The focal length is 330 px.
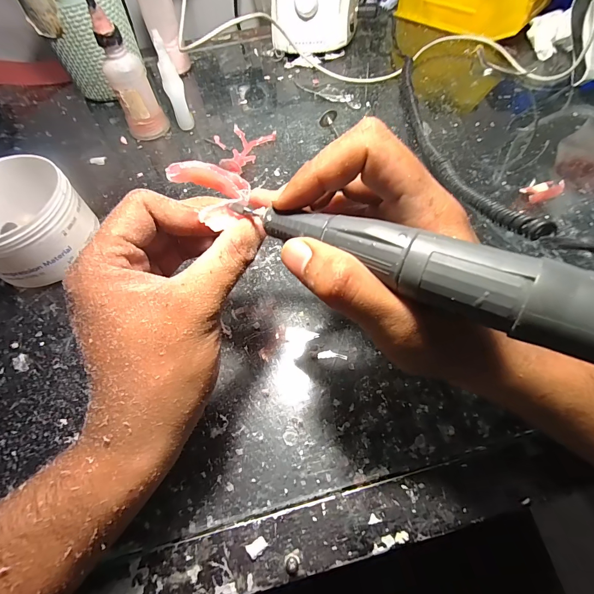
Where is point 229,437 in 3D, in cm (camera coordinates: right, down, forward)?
(-4.3, 8.9, 21.3)

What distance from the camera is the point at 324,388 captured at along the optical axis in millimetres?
227

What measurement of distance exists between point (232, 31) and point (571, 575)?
1.323 metres

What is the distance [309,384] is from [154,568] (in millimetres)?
133

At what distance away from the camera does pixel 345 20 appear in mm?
411

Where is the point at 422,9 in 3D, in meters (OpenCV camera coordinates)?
(0.170, -0.392, 0.454)

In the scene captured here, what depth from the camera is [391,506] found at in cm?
19.2

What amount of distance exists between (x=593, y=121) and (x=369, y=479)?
469mm

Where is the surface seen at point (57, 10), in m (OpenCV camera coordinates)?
(-0.232, -0.278, 0.324)

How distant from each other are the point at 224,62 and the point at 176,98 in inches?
5.61

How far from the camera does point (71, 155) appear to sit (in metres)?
0.364

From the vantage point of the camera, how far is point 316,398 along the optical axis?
22.4 cm

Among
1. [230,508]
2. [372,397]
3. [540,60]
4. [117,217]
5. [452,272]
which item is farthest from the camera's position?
[540,60]

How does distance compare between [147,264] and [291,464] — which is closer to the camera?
[147,264]

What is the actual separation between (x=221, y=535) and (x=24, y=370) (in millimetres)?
184

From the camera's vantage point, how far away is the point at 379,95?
38.9cm

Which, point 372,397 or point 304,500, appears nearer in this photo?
point 304,500

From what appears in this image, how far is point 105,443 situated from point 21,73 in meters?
0.548

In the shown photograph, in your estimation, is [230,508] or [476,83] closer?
[230,508]

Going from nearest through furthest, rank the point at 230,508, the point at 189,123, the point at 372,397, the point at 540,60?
the point at 230,508 < the point at 372,397 < the point at 189,123 < the point at 540,60

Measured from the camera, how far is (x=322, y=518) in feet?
0.627

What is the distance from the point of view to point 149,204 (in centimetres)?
16.4

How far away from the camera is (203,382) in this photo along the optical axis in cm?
15.4
